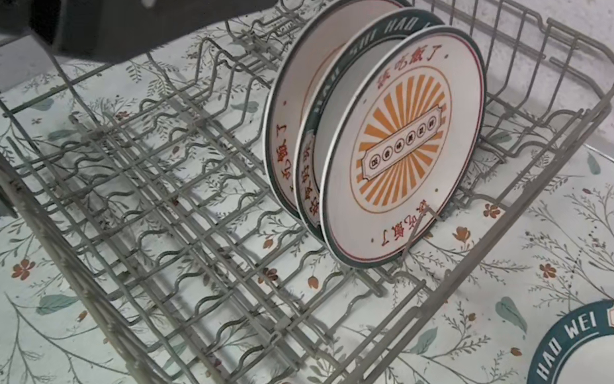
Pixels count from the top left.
[request] Length of the straight line joining point (167, 93) and point (455, 314), in centimetres? Reply in plain English.
[reply] Measured in 3D, the distance from point (167, 93) to point (455, 314) is 39.9 cm.
[request] distance between point (547, 138) and point (120, 54), in centimetres? Reply in plain English.
[reply] The segment joining point (547, 138) and point (120, 54) has a length of 43.2 cm.
[request] What's the camera's distance to point (547, 138), in centimetres? Reply in plain English.
[reply] The photo places point (547, 138) at a depth of 44.4 cm.
[request] what depth is point (73, 27) at
(in centimetres) Reply in plain English.
[reply] From the viewpoint of this photo, point (73, 27) is 13.9 cm away.
